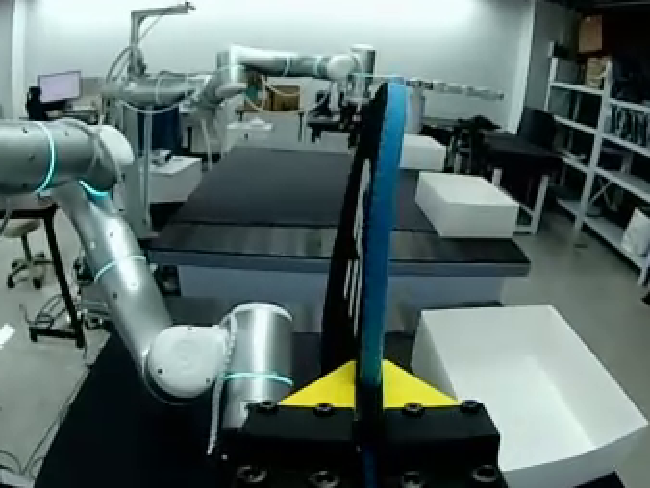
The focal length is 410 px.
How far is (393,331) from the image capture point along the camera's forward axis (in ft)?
3.01

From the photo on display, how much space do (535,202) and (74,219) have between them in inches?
151.84

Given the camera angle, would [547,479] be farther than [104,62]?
No

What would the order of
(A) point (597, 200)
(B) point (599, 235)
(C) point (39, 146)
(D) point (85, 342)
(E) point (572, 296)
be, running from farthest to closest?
(A) point (597, 200) > (B) point (599, 235) > (E) point (572, 296) > (D) point (85, 342) > (C) point (39, 146)

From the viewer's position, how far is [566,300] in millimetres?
2469

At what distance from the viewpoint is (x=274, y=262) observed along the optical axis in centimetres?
123.9

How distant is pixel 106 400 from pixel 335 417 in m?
0.76

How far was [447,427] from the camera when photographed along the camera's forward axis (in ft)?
0.26

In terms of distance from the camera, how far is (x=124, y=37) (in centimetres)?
407.1

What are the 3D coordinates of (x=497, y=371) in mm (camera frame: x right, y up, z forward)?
(359, -279, 776)

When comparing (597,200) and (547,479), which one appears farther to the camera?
(597,200)

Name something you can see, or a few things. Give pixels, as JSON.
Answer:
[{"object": "black foam insole", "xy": [374, 206]}]

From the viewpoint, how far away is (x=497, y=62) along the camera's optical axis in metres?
4.22

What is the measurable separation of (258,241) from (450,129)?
3.12 meters

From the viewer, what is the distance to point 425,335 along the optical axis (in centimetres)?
71.4

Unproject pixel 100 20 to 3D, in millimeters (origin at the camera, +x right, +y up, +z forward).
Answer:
(-2925, 2708, 3946)

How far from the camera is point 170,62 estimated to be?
4207 millimetres

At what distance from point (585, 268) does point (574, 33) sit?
3.19m
